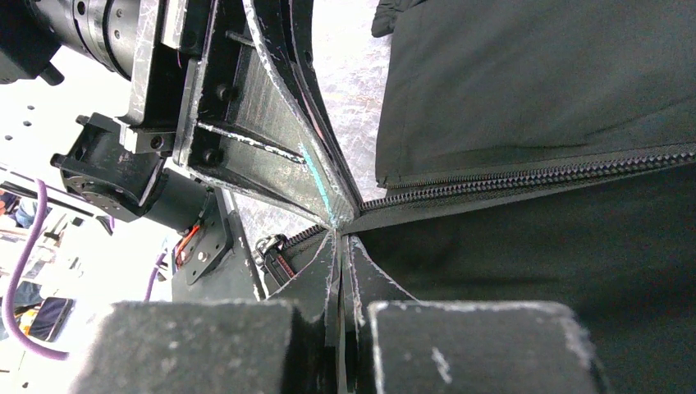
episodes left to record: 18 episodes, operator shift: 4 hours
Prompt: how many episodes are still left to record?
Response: there are 18 episodes left to record.

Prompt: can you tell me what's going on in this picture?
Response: a robot gripper and another robot arm's gripper are meeting at the zipper of some dark fabric lying on a light surface.

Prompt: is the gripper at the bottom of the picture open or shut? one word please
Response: shut

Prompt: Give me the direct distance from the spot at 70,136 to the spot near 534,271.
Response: Straight-line distance, the spot at 70,136 to the spot near 534,271: 39.9cm.

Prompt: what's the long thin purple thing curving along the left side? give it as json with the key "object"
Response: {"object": "cable"}

